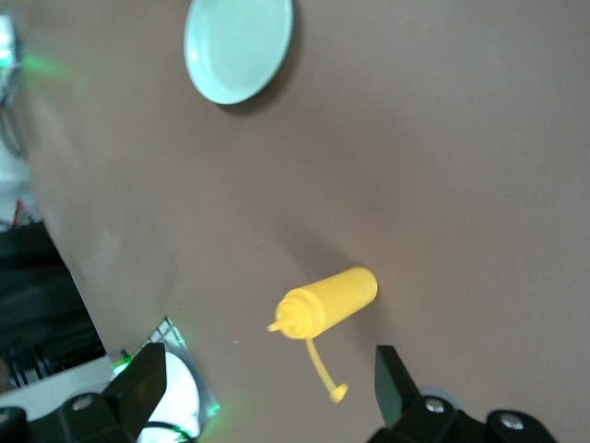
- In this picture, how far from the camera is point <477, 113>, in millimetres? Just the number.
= 358
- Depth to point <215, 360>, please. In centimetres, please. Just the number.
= 60.9
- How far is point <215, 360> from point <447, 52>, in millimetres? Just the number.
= 563
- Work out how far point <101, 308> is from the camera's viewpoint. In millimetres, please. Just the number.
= 809
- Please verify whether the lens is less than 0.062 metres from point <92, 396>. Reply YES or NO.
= NO
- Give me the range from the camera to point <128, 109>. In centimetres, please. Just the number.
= 69.3
